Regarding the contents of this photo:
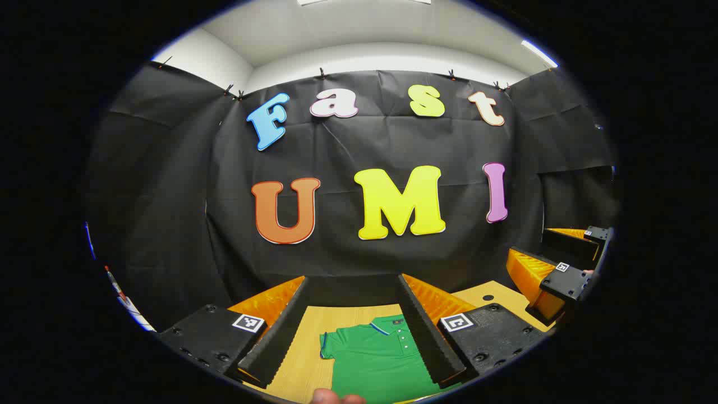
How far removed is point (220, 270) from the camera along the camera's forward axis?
587mm

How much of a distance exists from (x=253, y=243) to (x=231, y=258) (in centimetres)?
15.0

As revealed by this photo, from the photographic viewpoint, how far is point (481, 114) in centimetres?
67.0

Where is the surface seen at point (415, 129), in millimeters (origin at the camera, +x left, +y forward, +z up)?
(-251, 675, 372)

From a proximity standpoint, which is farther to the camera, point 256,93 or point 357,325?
point 256,93

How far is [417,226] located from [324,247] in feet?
1.173

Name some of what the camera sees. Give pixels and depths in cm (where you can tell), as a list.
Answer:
- black cloth wall [359,264]: 63.9 cm
- wooden table [299,365]
- green polo shirt [378,361]

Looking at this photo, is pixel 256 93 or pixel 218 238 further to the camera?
pixel 256 93

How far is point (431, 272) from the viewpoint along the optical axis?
0.623 metres

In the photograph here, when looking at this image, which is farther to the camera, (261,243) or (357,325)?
(261,243)

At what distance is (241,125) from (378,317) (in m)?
1.150

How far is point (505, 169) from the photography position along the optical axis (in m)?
0.615

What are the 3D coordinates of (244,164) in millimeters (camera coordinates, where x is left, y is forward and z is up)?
(502, 672, 213)

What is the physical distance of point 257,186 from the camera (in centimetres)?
66.6

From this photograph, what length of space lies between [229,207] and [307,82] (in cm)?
80.2

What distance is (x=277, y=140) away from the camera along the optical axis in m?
0.680

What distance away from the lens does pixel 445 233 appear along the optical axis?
0.631 meters

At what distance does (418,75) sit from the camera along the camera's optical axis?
0.699 meters
